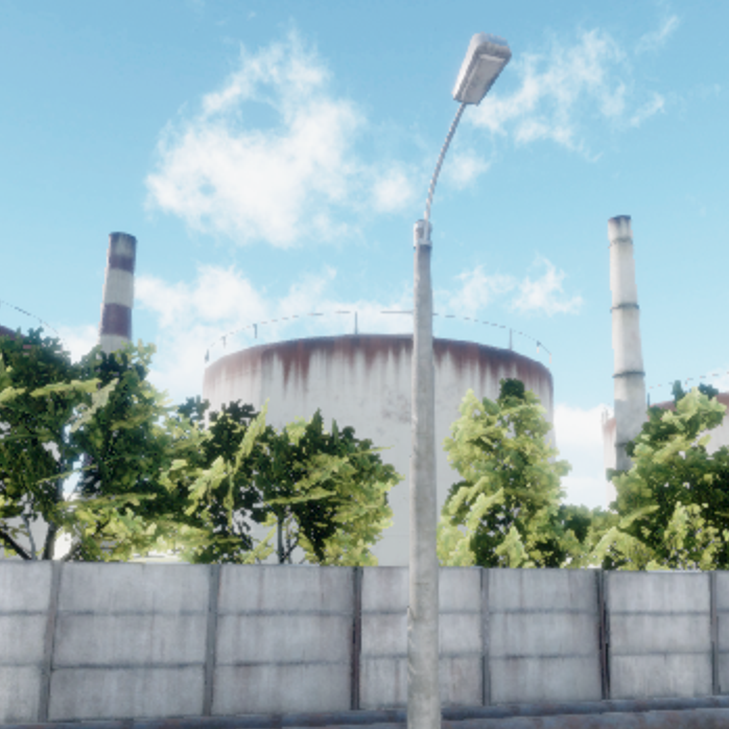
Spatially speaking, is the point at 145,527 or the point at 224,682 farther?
the point at 145,527

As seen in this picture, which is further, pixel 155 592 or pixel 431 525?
pixel 155 592

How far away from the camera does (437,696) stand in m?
8.47

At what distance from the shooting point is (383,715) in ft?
36.3

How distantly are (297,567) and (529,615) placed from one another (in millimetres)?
5362

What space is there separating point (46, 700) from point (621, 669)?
12.0m

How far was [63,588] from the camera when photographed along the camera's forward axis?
1179 cm

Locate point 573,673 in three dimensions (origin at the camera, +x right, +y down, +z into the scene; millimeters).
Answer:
(4599, 6913, 14319)

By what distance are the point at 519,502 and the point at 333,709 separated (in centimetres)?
762

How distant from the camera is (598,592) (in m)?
15.0

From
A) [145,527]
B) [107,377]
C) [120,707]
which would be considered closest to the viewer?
[120,707]

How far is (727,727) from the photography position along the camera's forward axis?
1171cm

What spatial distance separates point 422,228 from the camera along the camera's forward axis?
10400mm

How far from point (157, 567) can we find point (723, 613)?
1322cm

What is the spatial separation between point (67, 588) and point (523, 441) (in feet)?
38.5

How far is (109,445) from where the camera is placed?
14454 millimetres

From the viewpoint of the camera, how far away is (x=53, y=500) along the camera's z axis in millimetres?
13820

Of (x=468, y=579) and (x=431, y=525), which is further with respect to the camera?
(x=468, y=579)

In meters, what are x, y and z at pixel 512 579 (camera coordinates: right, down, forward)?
(3.26, 4.85, 14.50)

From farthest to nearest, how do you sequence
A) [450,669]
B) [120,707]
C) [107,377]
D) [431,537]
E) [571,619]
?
[107,377], [571,619], [450,669], [120,707], [431,537]

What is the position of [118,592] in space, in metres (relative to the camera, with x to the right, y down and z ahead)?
(-4.65, 4.34, 12.03)

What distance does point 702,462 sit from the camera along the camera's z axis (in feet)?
82.4

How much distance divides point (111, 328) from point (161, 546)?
62.0 meters
